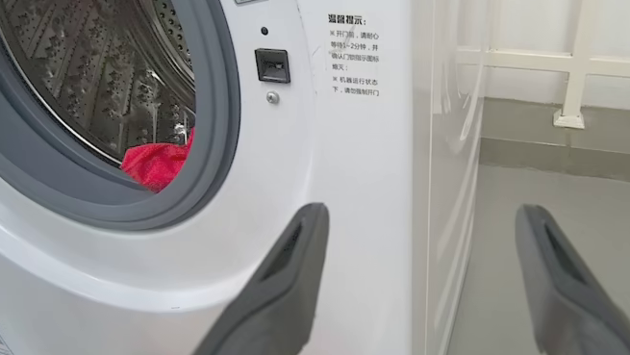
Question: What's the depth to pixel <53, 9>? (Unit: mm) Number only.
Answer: 675

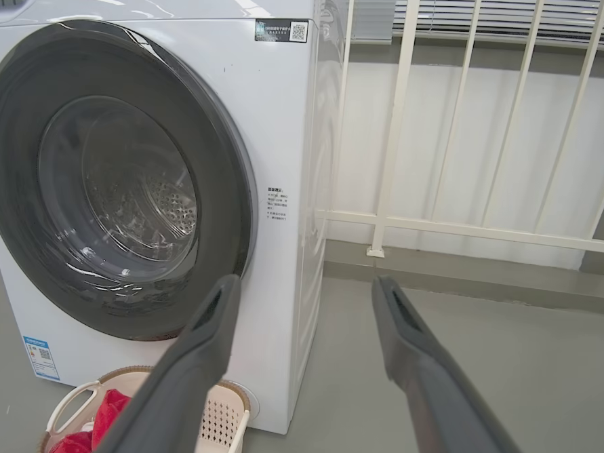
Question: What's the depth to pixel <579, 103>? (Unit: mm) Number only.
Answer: 1129

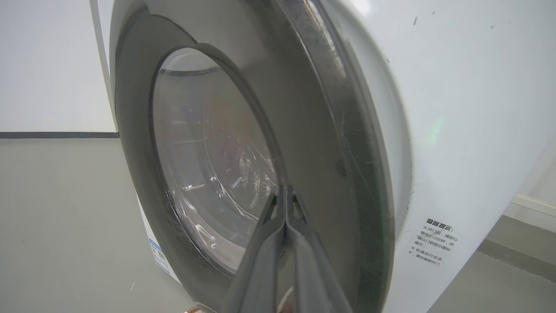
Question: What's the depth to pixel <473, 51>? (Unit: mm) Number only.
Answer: 150

